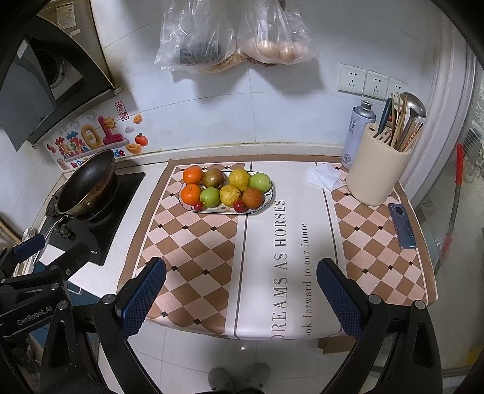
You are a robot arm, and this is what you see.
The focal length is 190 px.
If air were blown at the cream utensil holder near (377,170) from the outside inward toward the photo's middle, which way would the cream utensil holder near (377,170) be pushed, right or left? left
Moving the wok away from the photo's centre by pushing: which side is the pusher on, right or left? right
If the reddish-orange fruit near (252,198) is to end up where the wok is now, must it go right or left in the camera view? left
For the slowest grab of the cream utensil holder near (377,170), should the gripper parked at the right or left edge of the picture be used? left
